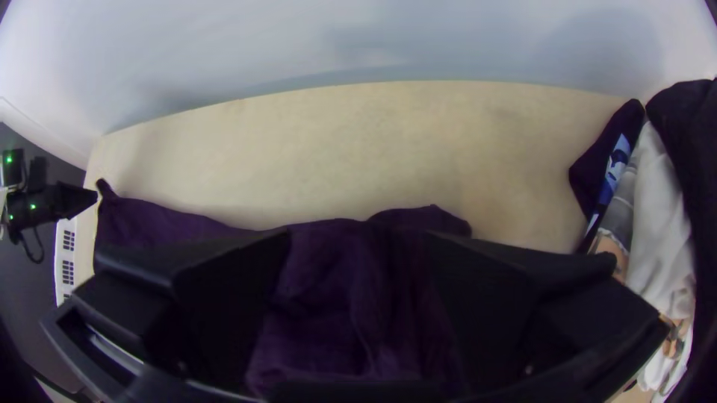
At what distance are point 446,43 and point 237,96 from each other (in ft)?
0.95

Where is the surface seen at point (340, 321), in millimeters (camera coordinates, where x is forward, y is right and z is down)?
(167, -14, 111)

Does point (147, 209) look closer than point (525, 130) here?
No

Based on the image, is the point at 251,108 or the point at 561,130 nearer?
the point at 561,130

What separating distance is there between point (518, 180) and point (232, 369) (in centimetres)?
23.0

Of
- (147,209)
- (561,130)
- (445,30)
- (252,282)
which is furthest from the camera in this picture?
(147,209)

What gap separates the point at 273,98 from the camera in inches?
10.86

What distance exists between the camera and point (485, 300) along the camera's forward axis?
0.06 metres

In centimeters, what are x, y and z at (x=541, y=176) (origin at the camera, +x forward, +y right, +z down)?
(18.5, 16.0, 0.5)

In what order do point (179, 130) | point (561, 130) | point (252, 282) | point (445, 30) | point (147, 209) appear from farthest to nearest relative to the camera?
point (179, 130) > point (147, 209) > point (445, 30) > point (561, 130) > point (252, 282)

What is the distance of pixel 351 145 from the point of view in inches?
9.18

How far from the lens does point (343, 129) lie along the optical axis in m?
0.24

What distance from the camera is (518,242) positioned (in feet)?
0.57

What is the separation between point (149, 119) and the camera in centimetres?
37.6

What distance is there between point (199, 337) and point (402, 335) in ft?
0.49

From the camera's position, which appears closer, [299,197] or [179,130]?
[299,197]

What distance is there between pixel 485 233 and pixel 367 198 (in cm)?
10.2

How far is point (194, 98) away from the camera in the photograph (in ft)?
1.09

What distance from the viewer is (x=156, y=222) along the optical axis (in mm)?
235

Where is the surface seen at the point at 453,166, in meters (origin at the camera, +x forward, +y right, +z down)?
(0.207, 0.080, -0.004)

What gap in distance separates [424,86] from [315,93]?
0.11 m

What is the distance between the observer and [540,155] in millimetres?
191

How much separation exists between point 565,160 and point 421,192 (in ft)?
0.48
